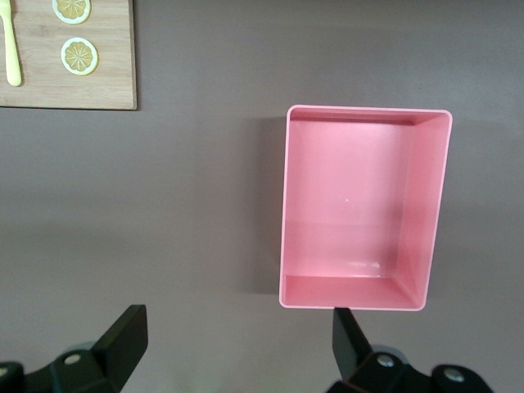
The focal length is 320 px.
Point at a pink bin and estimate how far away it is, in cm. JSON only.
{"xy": [366, 167], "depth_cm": 57.0}
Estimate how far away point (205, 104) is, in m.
0.551
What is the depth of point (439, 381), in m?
0.094
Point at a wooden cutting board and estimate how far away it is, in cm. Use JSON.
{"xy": [50, 86], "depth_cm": 53.4}
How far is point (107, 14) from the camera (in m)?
0.512
